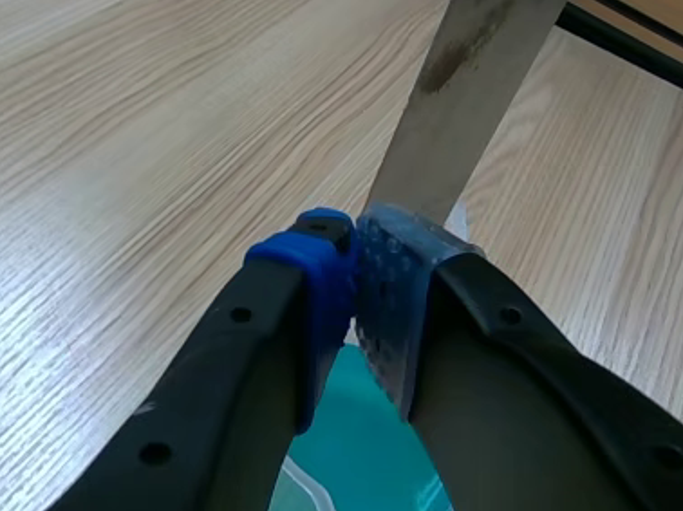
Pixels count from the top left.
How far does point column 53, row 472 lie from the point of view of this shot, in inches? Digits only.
9.5

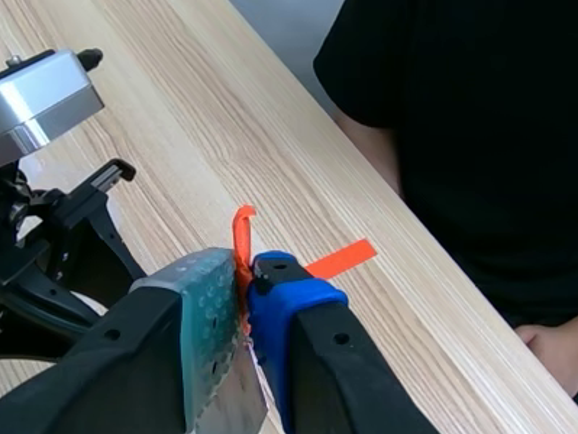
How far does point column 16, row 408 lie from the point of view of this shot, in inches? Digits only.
2.7

